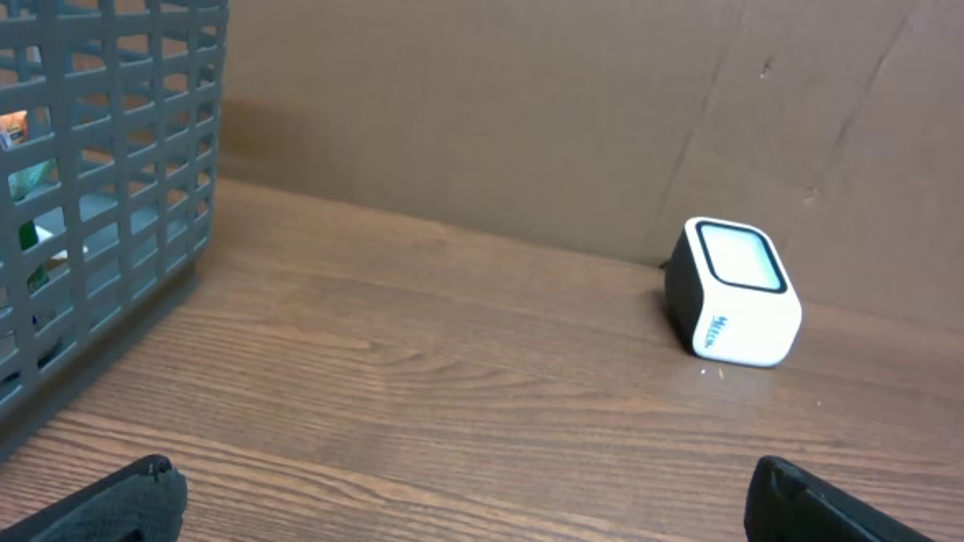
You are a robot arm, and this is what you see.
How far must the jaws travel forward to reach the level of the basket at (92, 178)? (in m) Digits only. 0.191
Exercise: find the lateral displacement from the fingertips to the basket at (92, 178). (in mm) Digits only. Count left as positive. 181
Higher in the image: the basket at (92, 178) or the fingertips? the basket at (92, 178)
